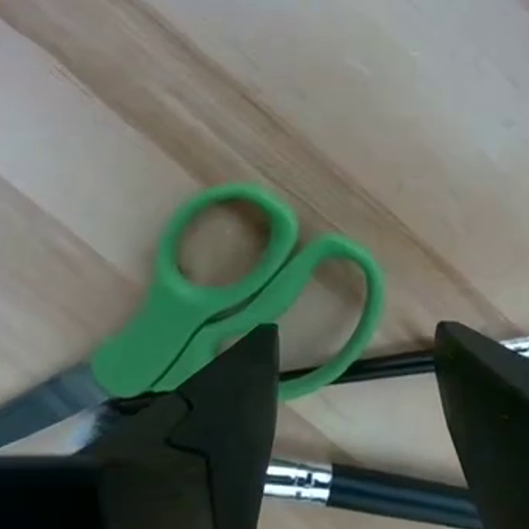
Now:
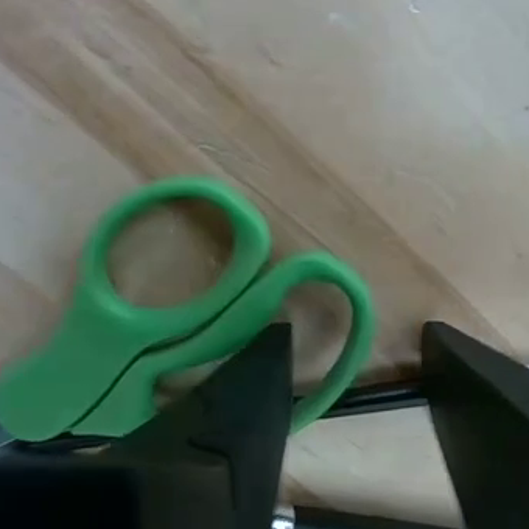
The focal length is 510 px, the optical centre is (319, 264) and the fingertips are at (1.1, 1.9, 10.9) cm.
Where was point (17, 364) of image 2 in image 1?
[111, 338]
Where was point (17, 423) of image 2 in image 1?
[112, 384]
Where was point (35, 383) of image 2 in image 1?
[127, 348]
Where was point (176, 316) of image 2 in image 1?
[228, 293]
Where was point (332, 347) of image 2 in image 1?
[350, 320]
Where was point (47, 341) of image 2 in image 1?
[136, 314]
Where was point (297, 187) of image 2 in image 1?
[326, 191]
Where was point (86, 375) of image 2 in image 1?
[164, 340]
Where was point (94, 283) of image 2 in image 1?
[166, 270]
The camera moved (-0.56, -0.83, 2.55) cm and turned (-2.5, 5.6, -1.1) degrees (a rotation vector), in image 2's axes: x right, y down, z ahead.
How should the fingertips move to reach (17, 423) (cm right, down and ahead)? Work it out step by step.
Match in image 1: (112, 384)
Lens distortion: small
Without the rotation = (112, 384) rotated by (2.5, -5.6, 1.1) degrees = (51, 361)
Shift in y = 361 - 423 = -62 px
Pixels from centre = 361 - 264 = 97 px
Depth = (focal length · move down - pixels from centre · move ahead) / shift = (510 · (-0.83) - 97 · 2.55) / (-62) = (-423.3 - 247.35) / (-62) = -670.65 / (-62) = 10.8 cm
Right of the camera = (x - centre x) · depth / focal length = (17 - 319) · 10.8 / 510 = -6.4 cm
Down from the camera = (y - centre y) · depth / focal length = (423 - 264) · 10.8 / 510 = 3.4 cm
From the fingertips = (right, down, depth) - fingertips = (-6.4, 3.4, 10.8) - (1.1, 1.9, 10.9) = (-7.5, 1.5, -0.1) cm
If I closed now, would that point be between the fingertips? no
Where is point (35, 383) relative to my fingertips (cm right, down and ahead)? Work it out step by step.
Match in image 1: (127, 348)
Lens distortion: small
Without the rotation = (127, 348) rotated by (2.5, -5.6, 1.1) degrees = (68, 324)
Shift in y = 324 - 383 = -59 px
Pixels from centre = 324 - 264 = 60 px
Depth = (focal length · move down - pixels from centre · move ahead) / shift = (510 · (-0.83) - 60 · 2.55) / (-59) = (-423.3 - 153) / (-59) = -576.3 / (-59) = 9.8 cm
Right of the camera = (x - centre x) · depth / focal length = (35 - 319) · 9.8 / 510 = -5.5 cm
Down from the camera = (y - centre y) · depth / focal length = (383 - 264) · 9.8 / 510 = 2.3 cm
From the fingertips = (right, down, depth) - fingertips = (-5.5, 2.3, 9.8) - (1.1, 1.9, 10.9) = (-6.6, 0.4, -1.1) cm
If I closed now, would that point be between the fingertips? no
